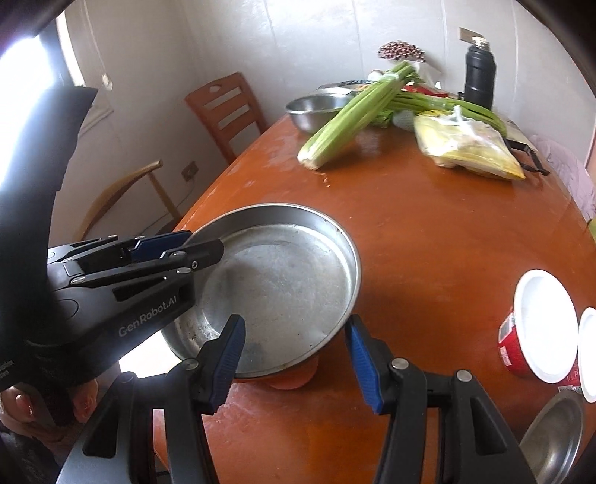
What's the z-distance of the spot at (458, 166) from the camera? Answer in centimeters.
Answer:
~30.7cm
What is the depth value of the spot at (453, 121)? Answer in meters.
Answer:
~0.290m
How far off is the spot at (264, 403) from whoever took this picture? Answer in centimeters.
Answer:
~16.6cm
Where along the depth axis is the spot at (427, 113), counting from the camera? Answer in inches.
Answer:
~13.6in
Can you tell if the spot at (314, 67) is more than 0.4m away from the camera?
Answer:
Yes
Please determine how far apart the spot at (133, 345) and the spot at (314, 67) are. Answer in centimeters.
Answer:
~121.1cm
